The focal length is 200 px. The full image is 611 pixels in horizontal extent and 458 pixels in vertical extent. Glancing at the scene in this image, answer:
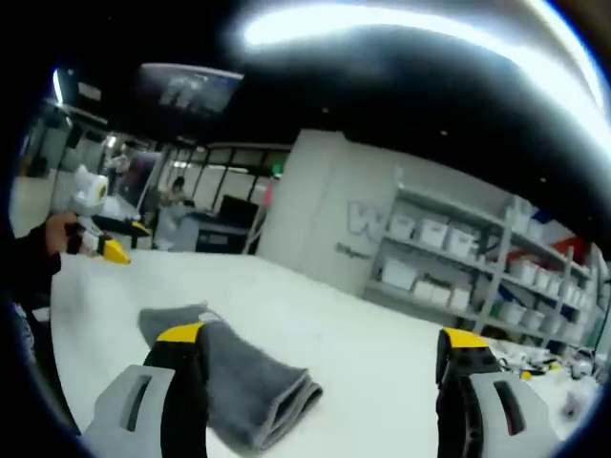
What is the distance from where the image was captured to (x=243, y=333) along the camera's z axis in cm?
41.7

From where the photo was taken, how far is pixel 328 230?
304.8 cm

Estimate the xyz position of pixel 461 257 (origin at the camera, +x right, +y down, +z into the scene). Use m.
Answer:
(1.556, 0.196, 1.799)

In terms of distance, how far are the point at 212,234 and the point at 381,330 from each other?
240.4 centimetres

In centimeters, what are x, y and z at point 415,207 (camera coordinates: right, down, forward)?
(138.3, -44.7, 261.8)

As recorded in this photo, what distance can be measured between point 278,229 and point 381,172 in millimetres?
1825

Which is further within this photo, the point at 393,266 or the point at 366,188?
the point at 366,188

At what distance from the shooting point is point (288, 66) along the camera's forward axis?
1809 millimetres

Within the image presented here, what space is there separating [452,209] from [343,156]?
1863 millimetres

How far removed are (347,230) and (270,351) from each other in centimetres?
266.5

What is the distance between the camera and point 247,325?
45.8cm

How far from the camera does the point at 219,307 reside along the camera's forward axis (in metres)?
0.486

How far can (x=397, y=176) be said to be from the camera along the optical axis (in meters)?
2.146

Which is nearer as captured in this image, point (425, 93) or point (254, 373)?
point (254, 373)

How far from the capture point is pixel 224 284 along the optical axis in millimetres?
656

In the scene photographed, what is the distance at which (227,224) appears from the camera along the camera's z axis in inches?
105.80

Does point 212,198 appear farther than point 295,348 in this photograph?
Yes
